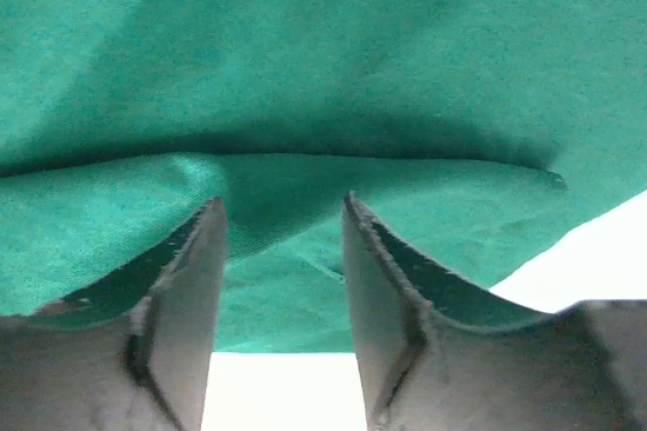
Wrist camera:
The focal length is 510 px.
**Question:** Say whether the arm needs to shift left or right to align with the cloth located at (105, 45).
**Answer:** left

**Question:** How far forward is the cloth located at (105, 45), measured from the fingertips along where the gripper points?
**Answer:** about 3.7 centimetres

